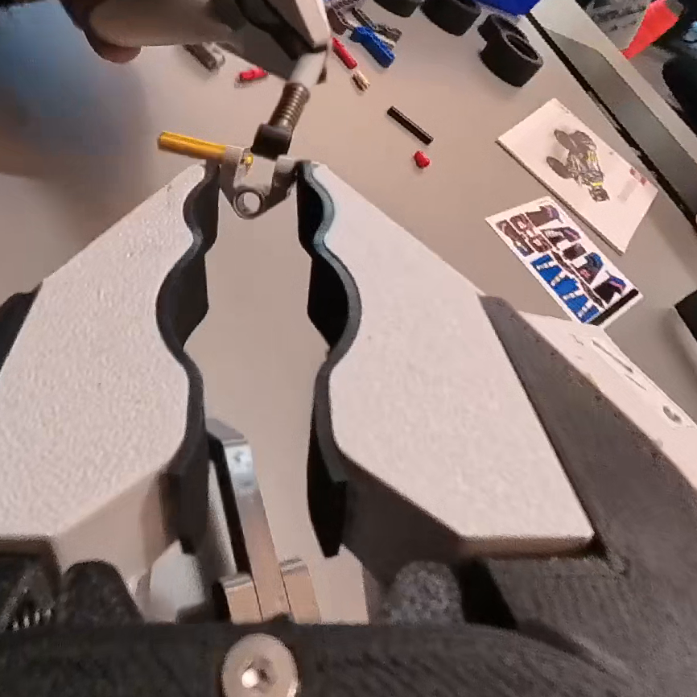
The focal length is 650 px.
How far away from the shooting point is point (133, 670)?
0.054 meters

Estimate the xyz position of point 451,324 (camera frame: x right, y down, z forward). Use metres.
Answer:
(0.013, -0.004, 0.092)

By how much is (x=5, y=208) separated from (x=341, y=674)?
187 millimetres

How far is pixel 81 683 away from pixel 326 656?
1.9 cm

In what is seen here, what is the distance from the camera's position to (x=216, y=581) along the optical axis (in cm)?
16.3

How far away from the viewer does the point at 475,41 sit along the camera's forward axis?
51.4 cm

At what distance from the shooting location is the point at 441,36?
0.482 metres

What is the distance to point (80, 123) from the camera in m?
0.226

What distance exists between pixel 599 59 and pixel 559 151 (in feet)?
0.954

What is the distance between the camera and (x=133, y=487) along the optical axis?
0.069 metres

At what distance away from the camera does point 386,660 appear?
0.188 feet

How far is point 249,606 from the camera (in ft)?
0.530

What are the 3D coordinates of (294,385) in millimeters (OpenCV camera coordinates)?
(-20, 10, 224)

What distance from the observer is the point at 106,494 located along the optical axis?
68 millimetres

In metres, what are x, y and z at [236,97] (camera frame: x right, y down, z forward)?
(-0.055, -0.122, 0.292)
